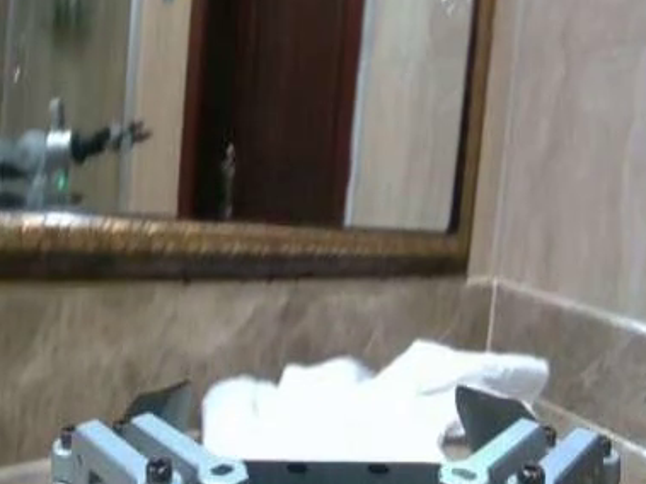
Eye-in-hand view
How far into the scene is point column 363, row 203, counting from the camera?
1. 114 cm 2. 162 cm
1
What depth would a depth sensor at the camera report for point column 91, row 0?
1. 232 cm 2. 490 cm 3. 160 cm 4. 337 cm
1
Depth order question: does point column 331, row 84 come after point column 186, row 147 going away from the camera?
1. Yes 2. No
2
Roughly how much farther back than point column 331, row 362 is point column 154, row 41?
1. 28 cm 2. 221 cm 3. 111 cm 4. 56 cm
3
